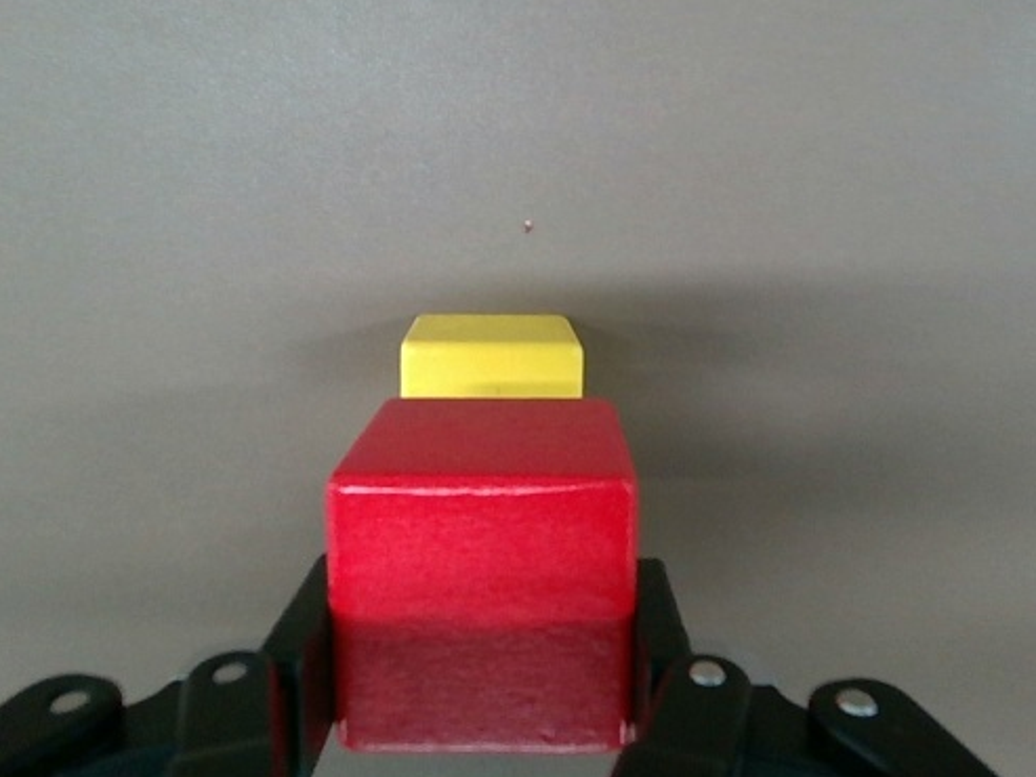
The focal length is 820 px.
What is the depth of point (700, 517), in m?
0.283
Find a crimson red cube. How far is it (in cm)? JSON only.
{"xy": [482, 568], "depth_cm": 13.9}
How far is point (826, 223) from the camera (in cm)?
27.1
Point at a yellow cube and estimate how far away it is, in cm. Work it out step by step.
Position in the image: (490, 358)
Opposite edges: (400, 355), (583, 355)
Apparent size = 583 - 400 = 183 px
Physical size ~ 5.0 cm
Distance = focal length * physical size / apparent size = 820 * 5.0 / 183 = 22.4 cm
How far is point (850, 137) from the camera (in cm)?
26.7
